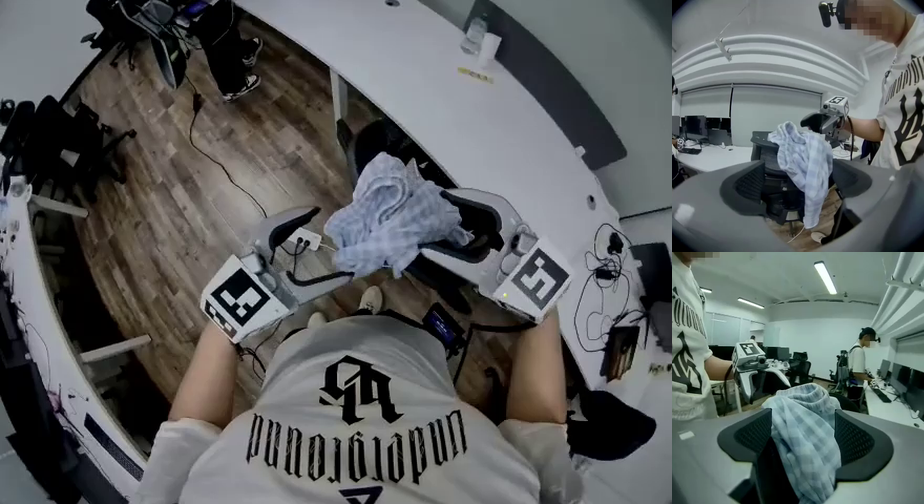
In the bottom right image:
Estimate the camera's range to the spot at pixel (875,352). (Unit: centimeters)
Depth: 263.4 cm.
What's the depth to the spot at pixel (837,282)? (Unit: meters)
1.867 m from the camera.
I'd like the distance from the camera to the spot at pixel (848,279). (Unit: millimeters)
Approximately 1620 mm.
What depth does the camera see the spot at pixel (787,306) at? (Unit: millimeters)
It's 3997 mm away.
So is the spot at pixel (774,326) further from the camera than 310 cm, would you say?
Yes.
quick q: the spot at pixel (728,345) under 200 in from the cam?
Yes.
